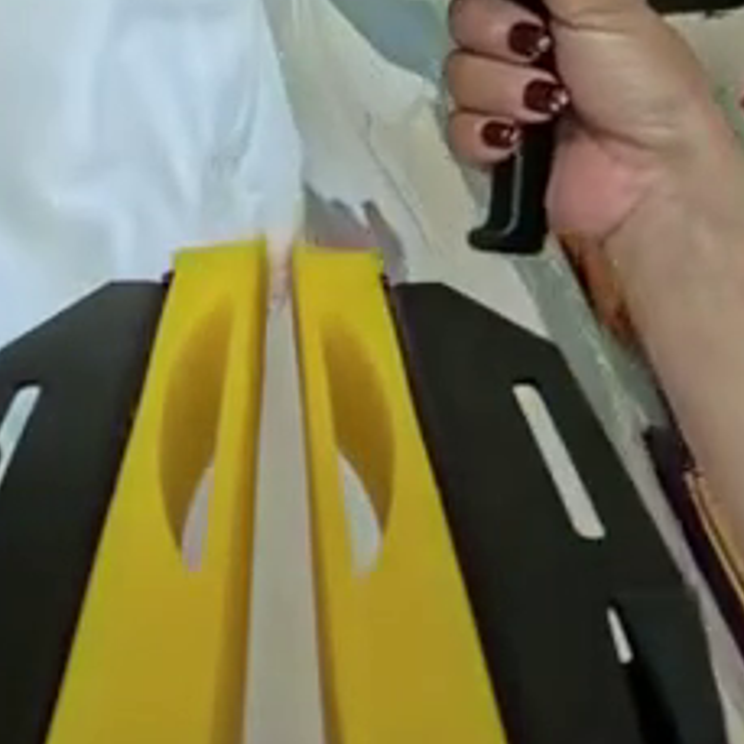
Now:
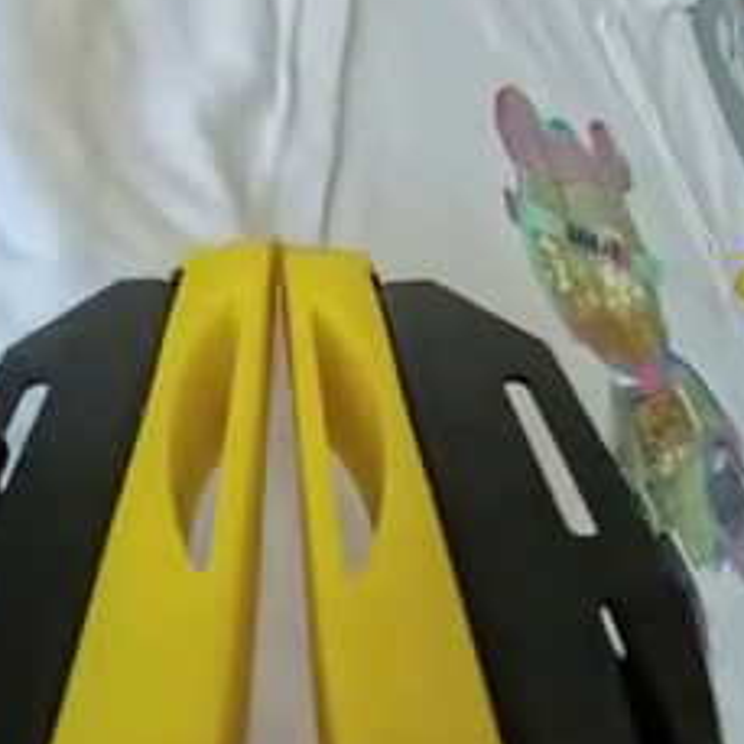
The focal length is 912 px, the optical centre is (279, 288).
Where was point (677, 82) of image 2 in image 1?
[431, 168]
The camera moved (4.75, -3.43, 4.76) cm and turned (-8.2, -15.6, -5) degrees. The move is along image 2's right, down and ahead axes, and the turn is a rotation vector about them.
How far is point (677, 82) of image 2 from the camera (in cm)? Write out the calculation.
Match in image 1: (431, 168)
Lens distortion: too large to triangulate
Depth by eye ≈ 70.7 cm
